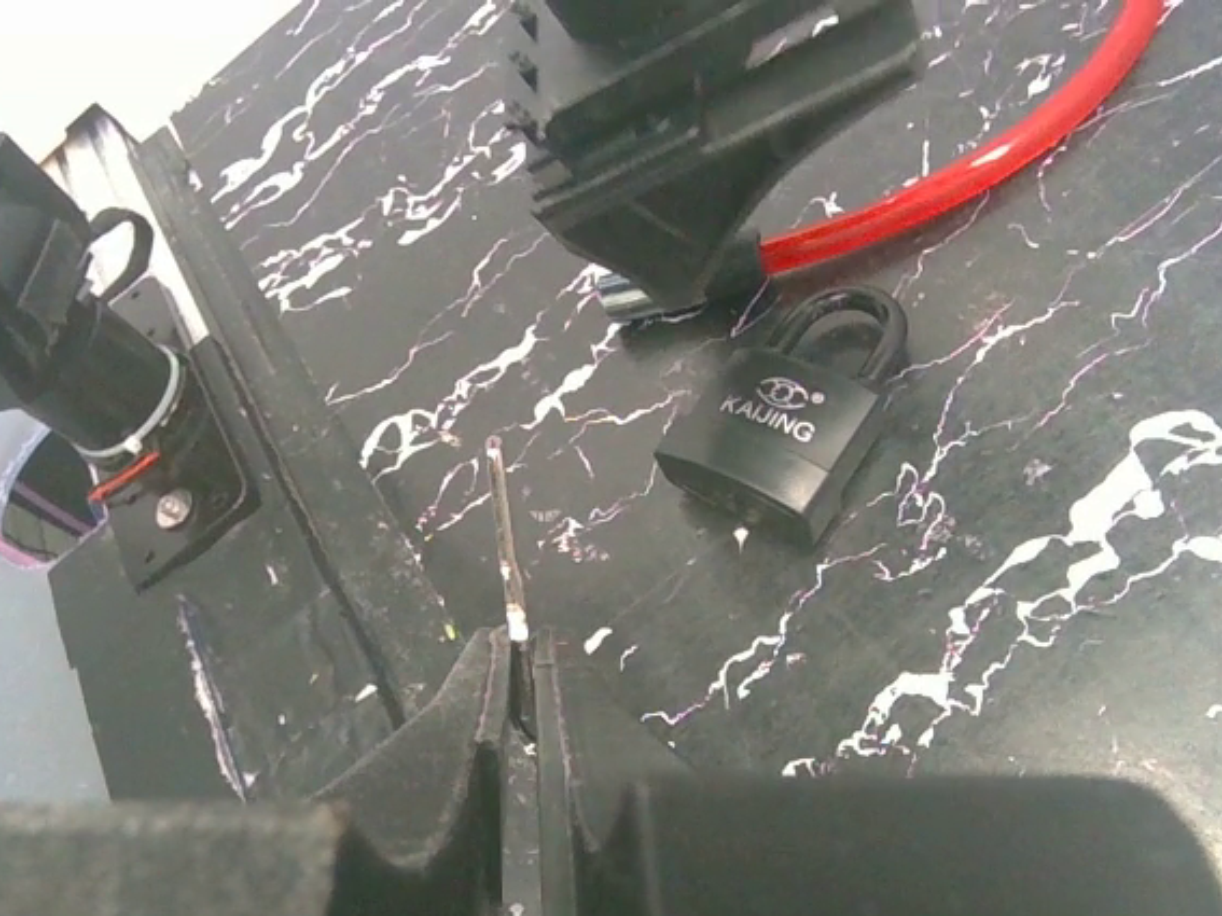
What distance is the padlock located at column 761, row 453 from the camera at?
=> 27.9 centimetres
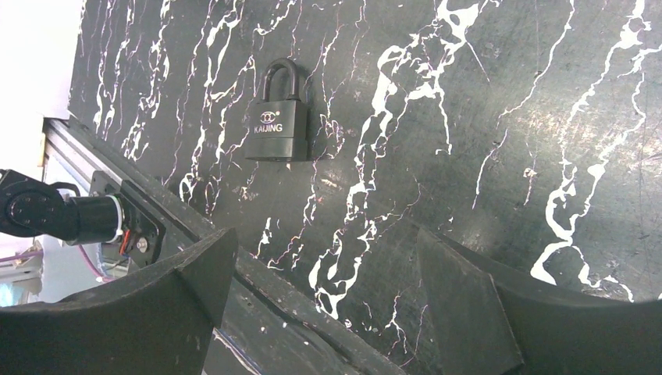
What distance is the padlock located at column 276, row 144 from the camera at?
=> 27.4 centimetres
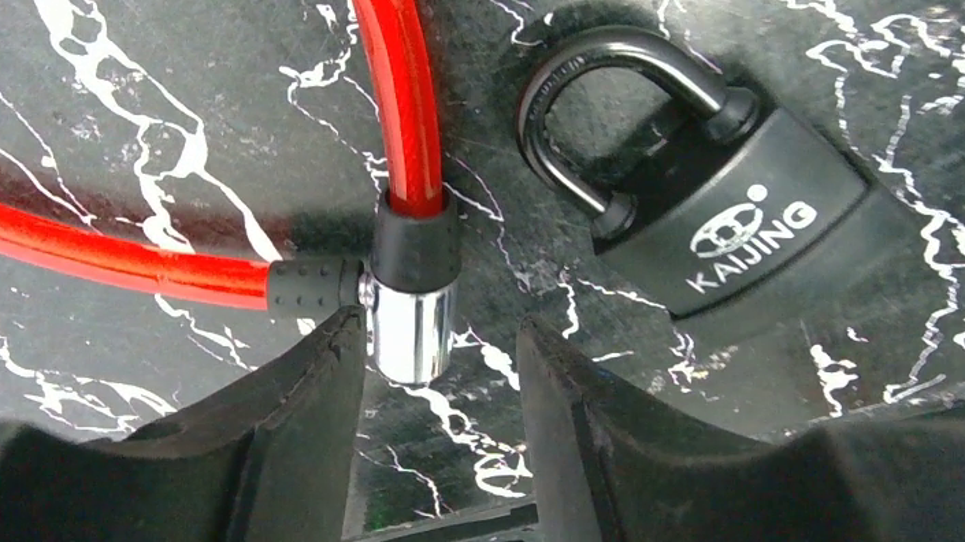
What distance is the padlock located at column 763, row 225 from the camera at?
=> 13.0 centimetres
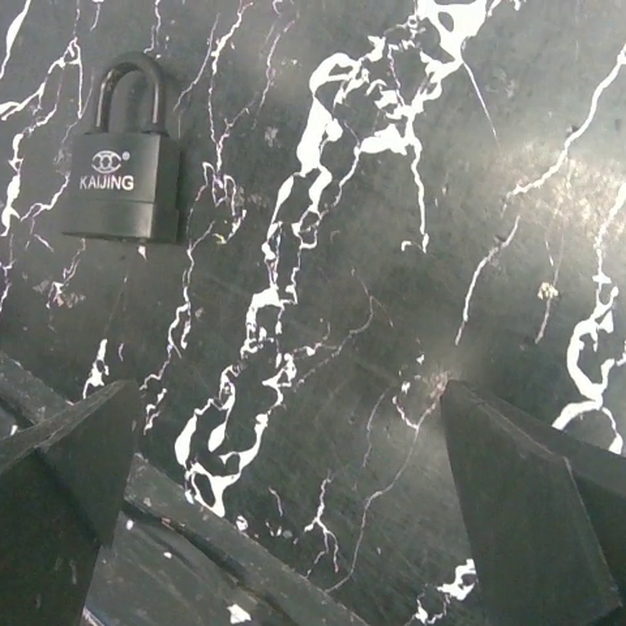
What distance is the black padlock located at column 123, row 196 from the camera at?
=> 25.3 centimetres
